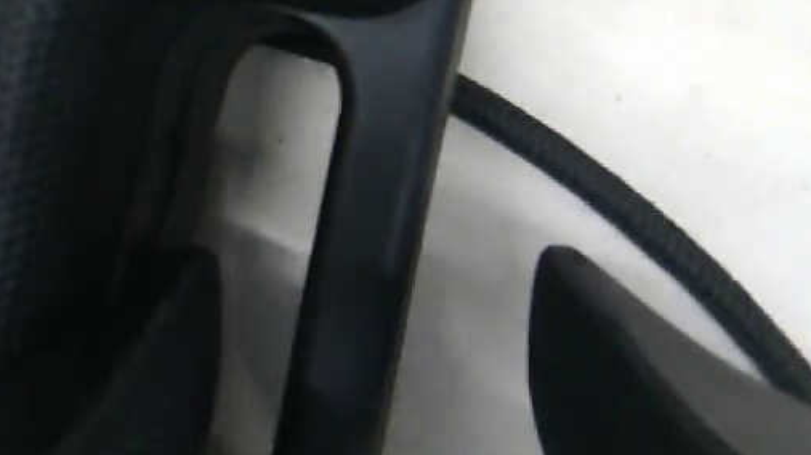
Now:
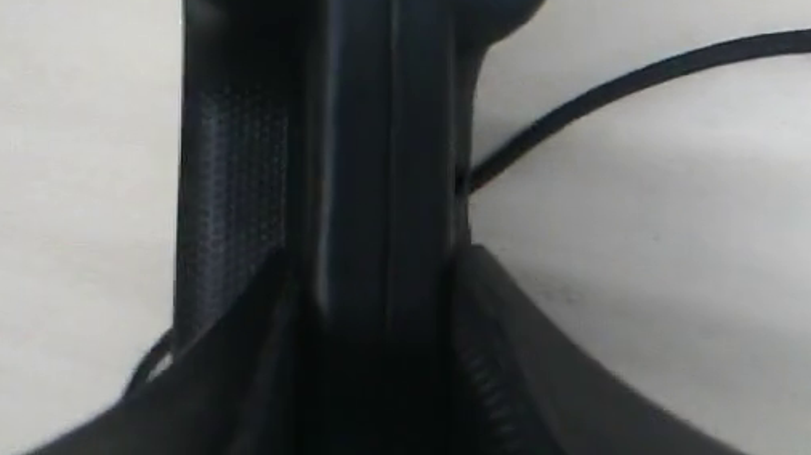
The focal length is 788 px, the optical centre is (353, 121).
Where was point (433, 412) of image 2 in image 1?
moved
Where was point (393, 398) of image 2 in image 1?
moved
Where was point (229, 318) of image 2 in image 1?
on the gripper
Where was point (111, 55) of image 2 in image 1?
out of view
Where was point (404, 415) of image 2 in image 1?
moved
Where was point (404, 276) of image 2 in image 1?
moved
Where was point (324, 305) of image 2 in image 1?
moved
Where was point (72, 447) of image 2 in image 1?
on the gripper
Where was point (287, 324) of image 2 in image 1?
on the gripper
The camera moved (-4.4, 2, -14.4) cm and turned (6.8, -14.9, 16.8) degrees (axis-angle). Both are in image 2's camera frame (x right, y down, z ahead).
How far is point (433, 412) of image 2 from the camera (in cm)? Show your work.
Match in image 1: it moved, so can't triangulate
Depth by eye ≈ 10.3 cm
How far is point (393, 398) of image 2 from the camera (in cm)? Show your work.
Match in image 1: it moved, so can't triangulate
Depth by eye ≈ 10.2 cm
